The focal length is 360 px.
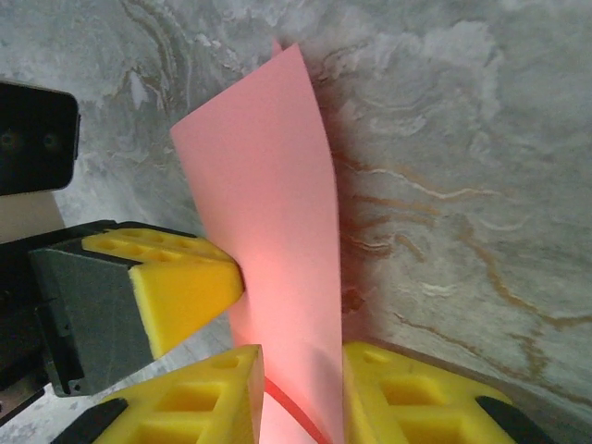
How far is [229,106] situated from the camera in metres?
0.113

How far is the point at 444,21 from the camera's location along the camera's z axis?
0.205 ft

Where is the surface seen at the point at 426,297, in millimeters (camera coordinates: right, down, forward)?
(30, 17, 82)

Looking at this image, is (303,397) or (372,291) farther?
(303,397)

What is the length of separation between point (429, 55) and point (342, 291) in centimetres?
6.5

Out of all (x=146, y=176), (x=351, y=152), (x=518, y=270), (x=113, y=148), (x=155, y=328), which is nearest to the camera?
(x=518, y=270)

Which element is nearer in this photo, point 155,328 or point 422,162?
point 422,162

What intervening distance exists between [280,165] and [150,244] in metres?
0.076

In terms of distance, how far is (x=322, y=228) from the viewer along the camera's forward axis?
9.8cm

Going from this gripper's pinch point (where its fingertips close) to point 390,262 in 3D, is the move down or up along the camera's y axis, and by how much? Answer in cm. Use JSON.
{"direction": "up", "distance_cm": 2.6}

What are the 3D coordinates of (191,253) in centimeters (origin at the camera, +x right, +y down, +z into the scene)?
(-4.2, 1.2, 14.3)

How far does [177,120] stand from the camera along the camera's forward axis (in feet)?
0.512

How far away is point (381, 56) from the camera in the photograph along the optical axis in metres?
0.074

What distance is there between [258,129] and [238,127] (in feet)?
0.035

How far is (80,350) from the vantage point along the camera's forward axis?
135 millimetres

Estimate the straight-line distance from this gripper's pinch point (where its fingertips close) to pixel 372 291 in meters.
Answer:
0.025

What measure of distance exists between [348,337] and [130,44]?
165mm

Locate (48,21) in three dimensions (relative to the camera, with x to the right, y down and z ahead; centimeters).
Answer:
(-19.8, -16.0, 28.5)

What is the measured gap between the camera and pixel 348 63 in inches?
3.17

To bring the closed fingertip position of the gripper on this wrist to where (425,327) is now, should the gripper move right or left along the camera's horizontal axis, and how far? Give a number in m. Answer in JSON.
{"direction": "right", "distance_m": 0.029}

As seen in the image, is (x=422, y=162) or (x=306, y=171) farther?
(x=306, y=171)

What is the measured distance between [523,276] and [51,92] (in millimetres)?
176

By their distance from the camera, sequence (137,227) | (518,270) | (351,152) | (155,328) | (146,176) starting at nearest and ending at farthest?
(518,270), (351,152), (155,328), (137,227), (146,176)

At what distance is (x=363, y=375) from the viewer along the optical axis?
2.82 inches

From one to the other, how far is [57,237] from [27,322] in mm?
36

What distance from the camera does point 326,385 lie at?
0.115 metres

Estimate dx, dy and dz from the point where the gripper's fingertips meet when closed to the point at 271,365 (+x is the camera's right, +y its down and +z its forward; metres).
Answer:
(-0.011, 0.022, 0.051)
